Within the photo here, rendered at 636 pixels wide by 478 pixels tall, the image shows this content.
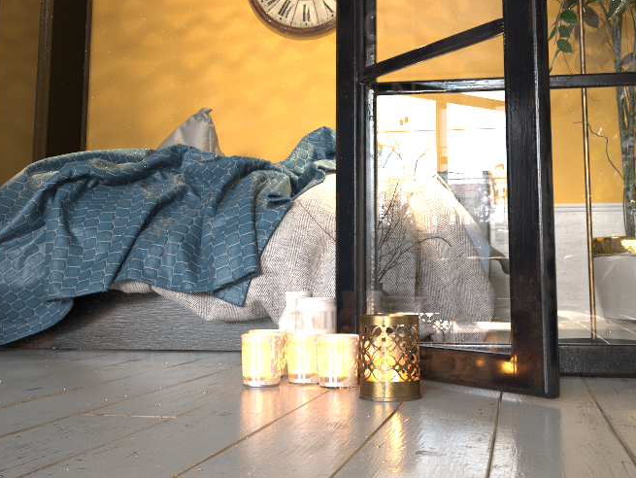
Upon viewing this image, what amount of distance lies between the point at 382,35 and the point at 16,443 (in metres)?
1.13

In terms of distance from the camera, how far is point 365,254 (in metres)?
1.88

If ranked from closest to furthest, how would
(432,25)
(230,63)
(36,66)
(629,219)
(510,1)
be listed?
(510,1) → (432,25) → (629,219) → (36,66) → (230,63)

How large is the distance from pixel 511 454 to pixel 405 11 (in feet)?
3.45

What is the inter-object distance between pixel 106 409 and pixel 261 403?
9.7 inches

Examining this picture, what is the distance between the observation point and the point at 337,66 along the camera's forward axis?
6.49ft

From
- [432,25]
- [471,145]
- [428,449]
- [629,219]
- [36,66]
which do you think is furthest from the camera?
[36,66]

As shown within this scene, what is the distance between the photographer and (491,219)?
1536mm

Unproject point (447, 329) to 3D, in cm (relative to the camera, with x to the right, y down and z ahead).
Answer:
(24, 17, 164)

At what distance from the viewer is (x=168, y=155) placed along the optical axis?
2.77m

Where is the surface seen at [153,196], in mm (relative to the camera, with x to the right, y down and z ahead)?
(-489, -128, 2597)

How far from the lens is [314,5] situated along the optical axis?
472 cm

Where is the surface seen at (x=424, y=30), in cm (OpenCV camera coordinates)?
(22, -42, 172)

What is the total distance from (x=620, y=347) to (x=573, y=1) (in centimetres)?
76

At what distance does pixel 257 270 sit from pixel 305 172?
595 mm

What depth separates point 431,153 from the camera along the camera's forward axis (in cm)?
169

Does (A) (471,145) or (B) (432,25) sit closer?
(A) (471,145)

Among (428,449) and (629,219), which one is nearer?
(428,449)

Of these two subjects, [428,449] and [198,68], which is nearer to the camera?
[428,449]

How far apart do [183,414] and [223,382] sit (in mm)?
413

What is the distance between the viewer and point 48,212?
8.52ft

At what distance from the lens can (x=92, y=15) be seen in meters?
5.08

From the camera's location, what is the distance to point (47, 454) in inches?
41.4
